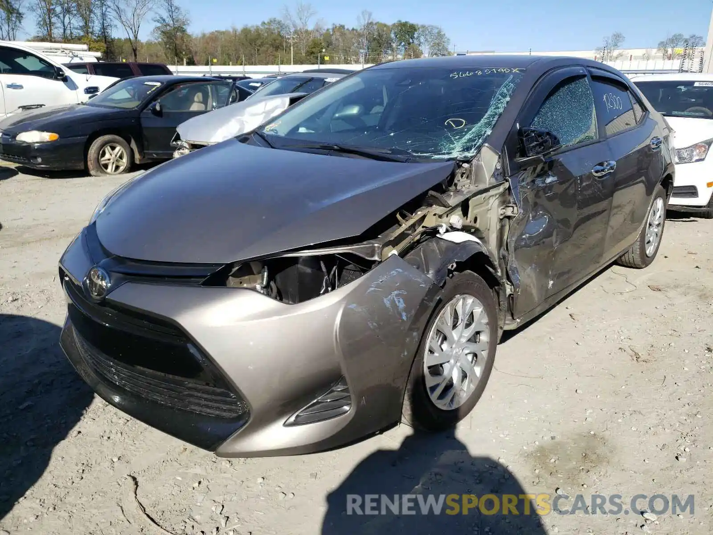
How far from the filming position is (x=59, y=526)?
7.26 ft

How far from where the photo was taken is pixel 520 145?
306cm

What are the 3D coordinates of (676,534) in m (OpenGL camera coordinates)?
(1.22, -1.02, -2.22)

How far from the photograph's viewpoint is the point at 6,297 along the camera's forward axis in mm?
4129

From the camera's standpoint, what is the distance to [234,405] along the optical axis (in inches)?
84.4

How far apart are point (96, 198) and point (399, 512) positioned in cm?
620

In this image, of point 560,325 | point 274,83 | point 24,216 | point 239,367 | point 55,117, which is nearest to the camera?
point 239,367

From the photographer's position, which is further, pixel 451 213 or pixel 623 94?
pixel 623 94

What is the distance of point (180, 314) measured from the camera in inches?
80.7

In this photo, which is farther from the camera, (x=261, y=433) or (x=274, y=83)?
(x=274, y=83)

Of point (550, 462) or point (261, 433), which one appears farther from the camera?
point (550, 462)

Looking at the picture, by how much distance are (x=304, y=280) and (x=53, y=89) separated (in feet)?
33.8

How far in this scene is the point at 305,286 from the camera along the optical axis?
228cm

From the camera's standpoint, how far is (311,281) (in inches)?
90.0

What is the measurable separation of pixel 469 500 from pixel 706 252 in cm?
462

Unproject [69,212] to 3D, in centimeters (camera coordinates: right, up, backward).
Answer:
(-322, 62, -652)

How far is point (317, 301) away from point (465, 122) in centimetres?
159

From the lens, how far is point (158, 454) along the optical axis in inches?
103

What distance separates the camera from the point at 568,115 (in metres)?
3.59

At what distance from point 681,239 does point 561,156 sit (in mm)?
3656

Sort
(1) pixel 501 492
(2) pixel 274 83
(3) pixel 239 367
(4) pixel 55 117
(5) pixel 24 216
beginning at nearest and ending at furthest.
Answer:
1. (3) pixel 239 367
2. (1) pixel 501 492
3. (5) pixel 24 216
4. (4) pixel 55 117
5. (2) pixel 274 83

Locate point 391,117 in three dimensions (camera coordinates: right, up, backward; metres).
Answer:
(0.21, 0.88, -3.41)

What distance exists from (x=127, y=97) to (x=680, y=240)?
8.12 metres
